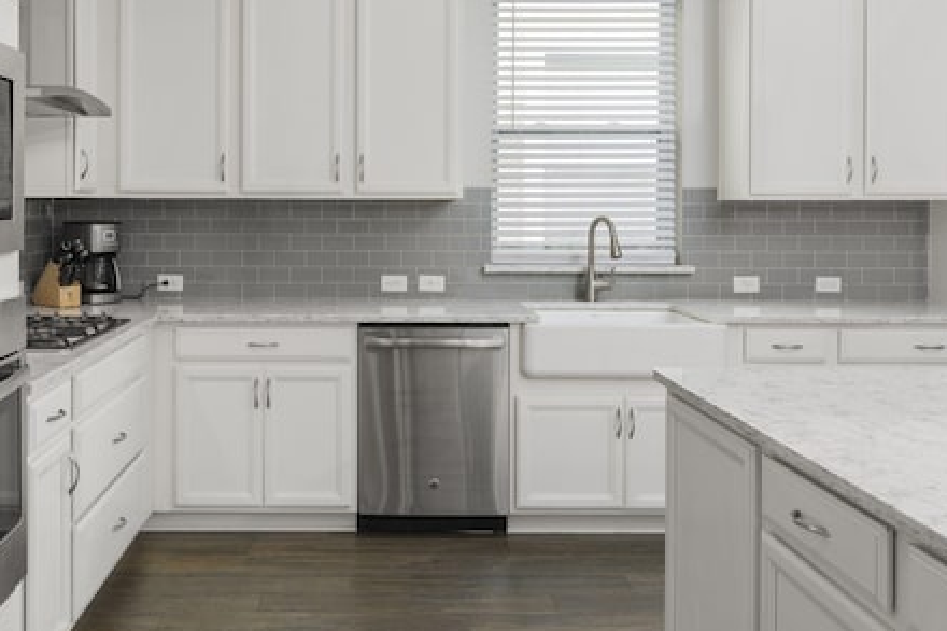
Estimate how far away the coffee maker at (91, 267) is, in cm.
385.7
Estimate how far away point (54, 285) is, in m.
3.627
